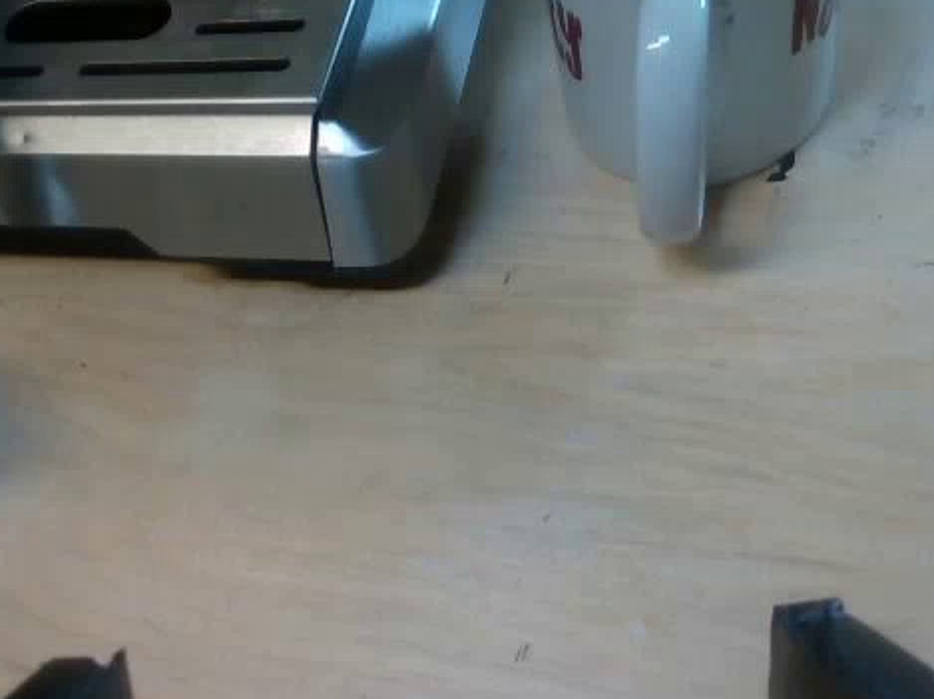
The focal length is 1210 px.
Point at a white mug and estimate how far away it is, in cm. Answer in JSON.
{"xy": [696, 48], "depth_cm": 28.2}
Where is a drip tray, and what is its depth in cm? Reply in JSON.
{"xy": [232, 102], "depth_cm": 33.8}
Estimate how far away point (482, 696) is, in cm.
29.4
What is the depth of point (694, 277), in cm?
34.5
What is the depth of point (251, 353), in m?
0.365
